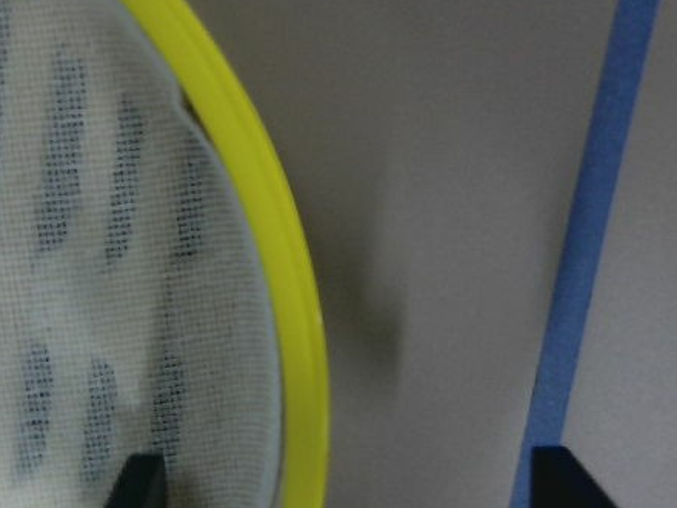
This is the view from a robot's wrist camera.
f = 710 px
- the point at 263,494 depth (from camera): 16.5 cm
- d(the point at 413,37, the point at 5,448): 13.1 cm
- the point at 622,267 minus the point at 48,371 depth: 2.6 cm
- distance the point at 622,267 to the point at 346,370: 7.3 cm
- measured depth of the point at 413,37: 16.4 cm
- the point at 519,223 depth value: 17.6 cm
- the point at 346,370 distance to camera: 17.8 cm
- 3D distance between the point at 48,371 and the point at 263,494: 5.6 cm
